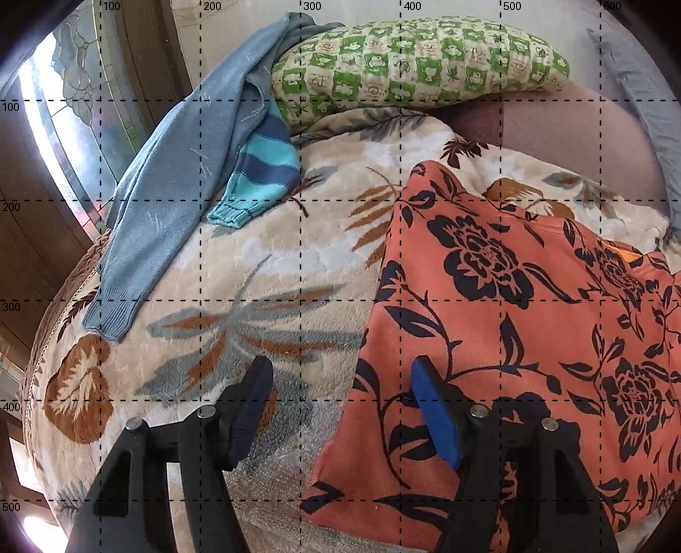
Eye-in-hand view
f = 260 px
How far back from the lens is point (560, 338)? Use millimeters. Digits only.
111
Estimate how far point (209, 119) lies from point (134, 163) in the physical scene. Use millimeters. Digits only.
180
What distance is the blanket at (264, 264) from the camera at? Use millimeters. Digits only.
206
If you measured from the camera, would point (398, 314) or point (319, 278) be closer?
point (398, 314)
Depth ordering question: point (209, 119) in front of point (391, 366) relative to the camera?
no
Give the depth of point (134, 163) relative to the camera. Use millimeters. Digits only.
303
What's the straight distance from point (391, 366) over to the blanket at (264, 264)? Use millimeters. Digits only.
135
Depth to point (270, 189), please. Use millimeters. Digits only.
270
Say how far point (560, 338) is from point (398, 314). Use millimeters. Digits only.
103
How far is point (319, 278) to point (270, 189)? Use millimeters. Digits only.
146
